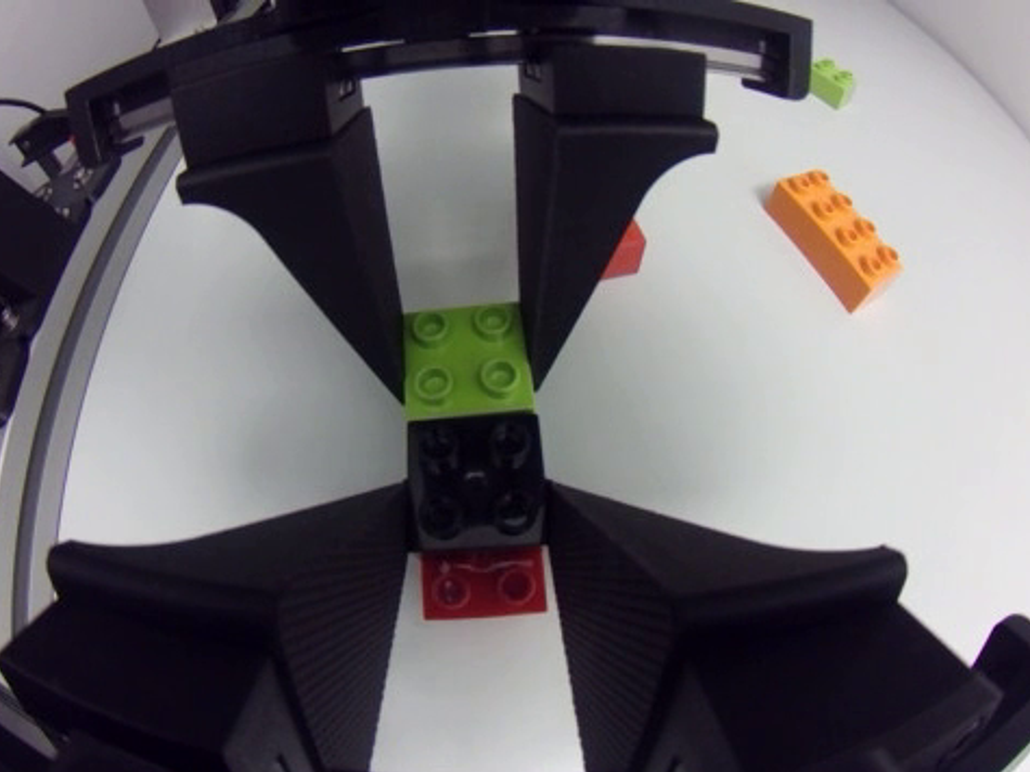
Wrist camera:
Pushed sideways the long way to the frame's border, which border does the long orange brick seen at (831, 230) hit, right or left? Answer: left
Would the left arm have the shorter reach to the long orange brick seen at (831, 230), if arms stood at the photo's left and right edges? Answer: no
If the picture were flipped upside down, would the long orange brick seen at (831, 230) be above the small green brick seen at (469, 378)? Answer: no
